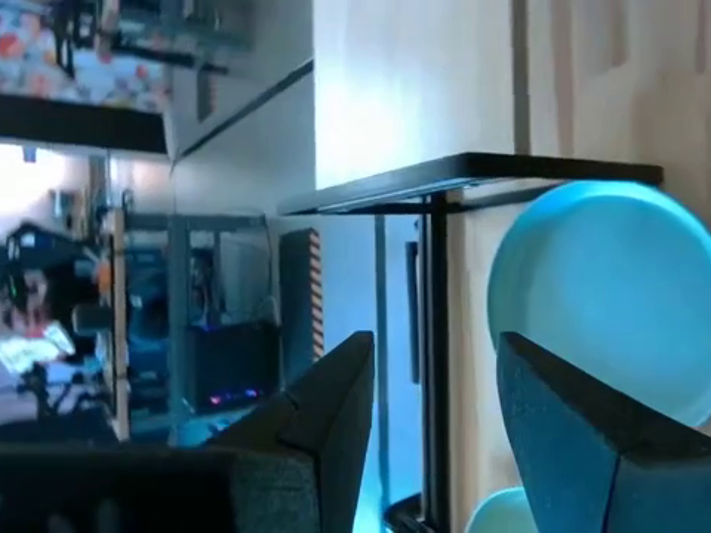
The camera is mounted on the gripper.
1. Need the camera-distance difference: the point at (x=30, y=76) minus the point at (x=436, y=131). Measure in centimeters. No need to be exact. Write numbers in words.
four hundred twenty-two centimetres
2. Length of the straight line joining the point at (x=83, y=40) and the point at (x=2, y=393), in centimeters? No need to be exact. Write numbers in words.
two hundred thirty-seven centimetres
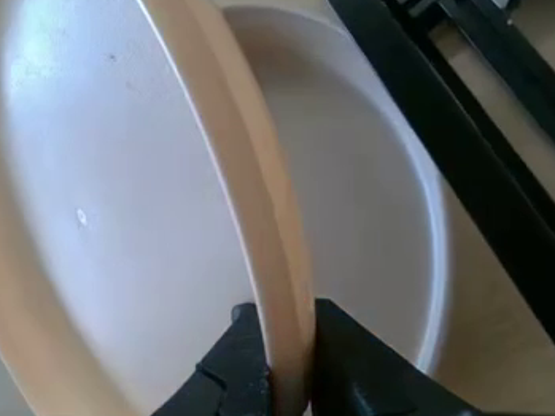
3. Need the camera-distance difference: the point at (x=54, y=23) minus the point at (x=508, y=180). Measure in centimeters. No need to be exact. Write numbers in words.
three centimetres
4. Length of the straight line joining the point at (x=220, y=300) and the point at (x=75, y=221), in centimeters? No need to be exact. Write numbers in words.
seven centimetres
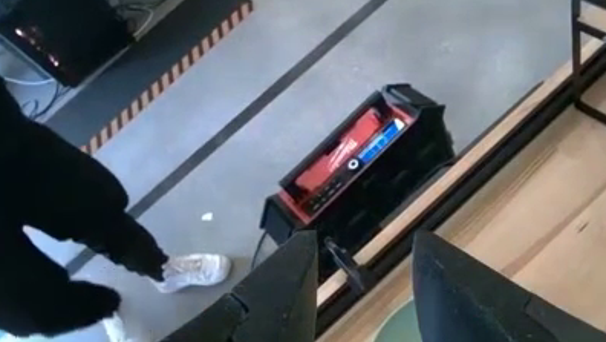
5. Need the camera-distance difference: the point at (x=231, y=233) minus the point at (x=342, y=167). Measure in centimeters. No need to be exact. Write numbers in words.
sixty-one centimetres
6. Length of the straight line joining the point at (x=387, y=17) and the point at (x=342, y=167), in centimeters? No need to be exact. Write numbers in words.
one hundred nine centimetres
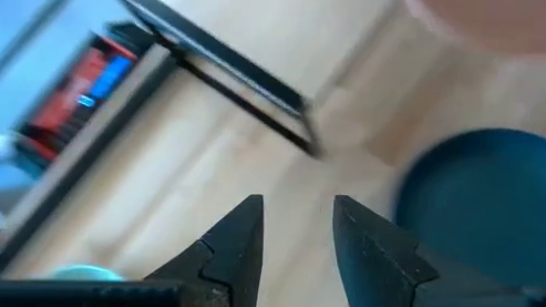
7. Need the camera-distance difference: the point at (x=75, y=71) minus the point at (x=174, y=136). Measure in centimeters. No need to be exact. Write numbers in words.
sixty-one centimetres
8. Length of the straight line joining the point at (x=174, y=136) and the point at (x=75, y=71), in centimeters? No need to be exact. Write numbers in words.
seventy-nine centimetres
